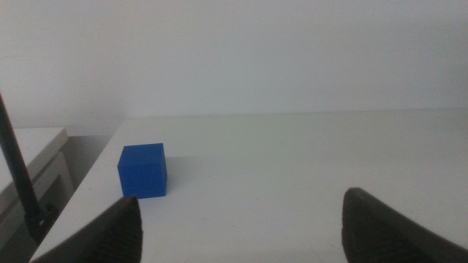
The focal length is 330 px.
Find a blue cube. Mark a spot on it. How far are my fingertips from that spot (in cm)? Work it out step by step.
Where the fingertips would meet: at (247, 212), depth ~ 11.9 cm
Blue cube: at (142, 163), depth ~ 39.7 cm
Ahead = object depth - fingertip depth = 39.7 - 11.9 = 27.8 cm
Right of the fingertips ~ -11.8 cm
Down from the fingertips ~ 0.8 cm
Straight-line distance = sqrt(ahead**2 + right**2 + down**2) = sqrt(27.8**2 + (-11.8)**2 + 0.8**2) = 30.2 cm
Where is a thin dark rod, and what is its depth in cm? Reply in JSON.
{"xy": [13, 157], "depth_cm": 41.2}
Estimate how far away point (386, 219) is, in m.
0.09
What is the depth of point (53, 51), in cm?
60.3
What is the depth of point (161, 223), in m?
0.38
